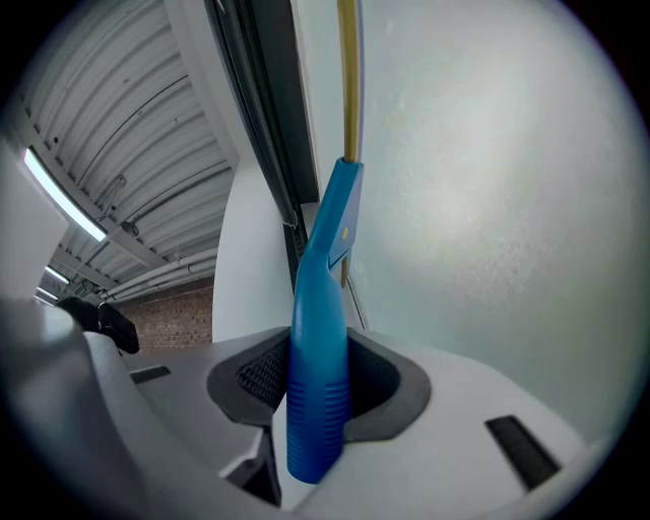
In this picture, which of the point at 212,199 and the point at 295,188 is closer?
the point at 295,188

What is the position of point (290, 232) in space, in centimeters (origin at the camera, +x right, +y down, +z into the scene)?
(-8.2, -6.2, 38.0)

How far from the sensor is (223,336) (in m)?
0.32

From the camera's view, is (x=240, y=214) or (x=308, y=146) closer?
(x=308, y=146)

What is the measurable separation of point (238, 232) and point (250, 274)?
18.0cm

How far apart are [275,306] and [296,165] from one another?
12.67 inches

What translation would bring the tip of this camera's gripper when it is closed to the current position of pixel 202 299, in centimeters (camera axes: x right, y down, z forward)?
(-145.1, 45.9, 143.0)

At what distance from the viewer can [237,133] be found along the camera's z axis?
2.181 feet

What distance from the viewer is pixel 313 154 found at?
0.28 meters

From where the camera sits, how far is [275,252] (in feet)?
1.39

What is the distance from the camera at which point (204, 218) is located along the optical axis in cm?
138.0

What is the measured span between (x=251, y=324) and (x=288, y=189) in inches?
12.60

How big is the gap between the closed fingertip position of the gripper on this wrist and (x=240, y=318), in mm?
321

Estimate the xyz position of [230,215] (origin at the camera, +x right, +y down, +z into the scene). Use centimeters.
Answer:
(-35.7, -15.7, 52.4)

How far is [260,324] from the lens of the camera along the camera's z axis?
327mm

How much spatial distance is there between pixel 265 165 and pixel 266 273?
263 millimetres

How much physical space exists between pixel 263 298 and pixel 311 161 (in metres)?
0.33

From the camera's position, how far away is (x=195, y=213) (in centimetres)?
129.3

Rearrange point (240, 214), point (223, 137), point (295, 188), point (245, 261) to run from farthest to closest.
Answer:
1. point (223, 137)
2. point (240, 214)
3. point (245, 261)
4. point (295, 188)

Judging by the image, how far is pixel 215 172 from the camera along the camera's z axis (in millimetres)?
1049

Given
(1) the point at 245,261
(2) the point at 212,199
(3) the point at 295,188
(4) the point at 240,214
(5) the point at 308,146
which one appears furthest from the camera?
(2) the point at 212,199

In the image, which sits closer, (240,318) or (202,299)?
(240,318)

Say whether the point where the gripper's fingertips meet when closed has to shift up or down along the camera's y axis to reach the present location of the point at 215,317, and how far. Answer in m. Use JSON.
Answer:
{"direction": "down", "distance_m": 0.108}

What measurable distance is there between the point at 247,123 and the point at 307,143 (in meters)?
0.12

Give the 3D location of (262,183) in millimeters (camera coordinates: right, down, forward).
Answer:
(-266, -321, 608)

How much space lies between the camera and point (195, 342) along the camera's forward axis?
50.61 inches
